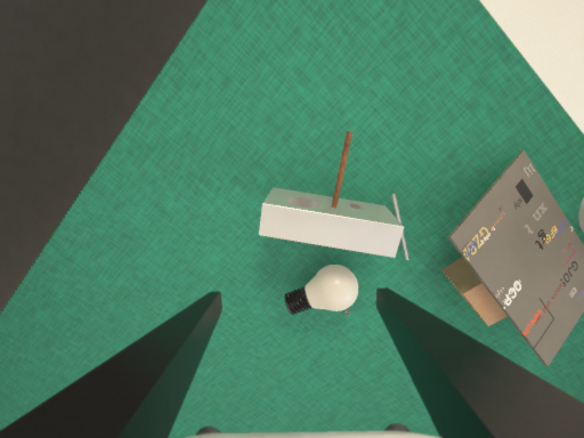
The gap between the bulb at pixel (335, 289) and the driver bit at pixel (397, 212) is 60 millimetres.
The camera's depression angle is 71 deg.
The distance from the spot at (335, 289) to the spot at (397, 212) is 103 millimetres.
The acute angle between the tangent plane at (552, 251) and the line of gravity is 62 deg.
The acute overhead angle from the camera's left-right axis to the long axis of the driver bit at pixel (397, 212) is 72 deg.
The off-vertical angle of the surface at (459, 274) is 0 deg.
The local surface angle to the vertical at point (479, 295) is 90 deg.
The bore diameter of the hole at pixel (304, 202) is 32 millimetres.
